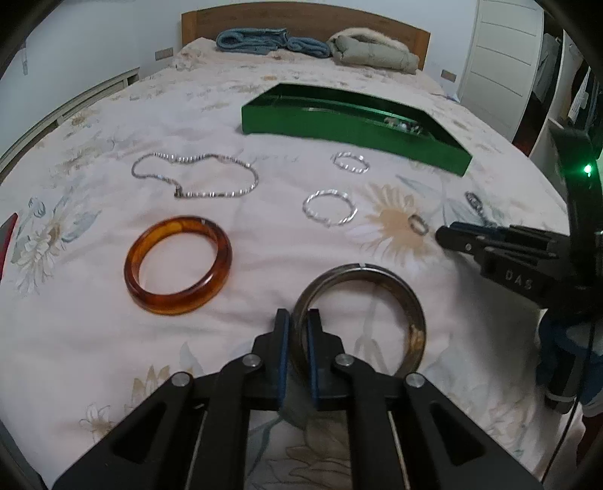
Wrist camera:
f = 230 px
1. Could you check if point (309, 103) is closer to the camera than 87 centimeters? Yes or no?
yes
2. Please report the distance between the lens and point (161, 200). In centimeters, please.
17.1
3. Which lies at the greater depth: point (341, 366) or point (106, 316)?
point (106, 316)
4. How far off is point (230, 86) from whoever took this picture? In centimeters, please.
45.6
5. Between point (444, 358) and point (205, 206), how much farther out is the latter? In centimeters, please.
6.2
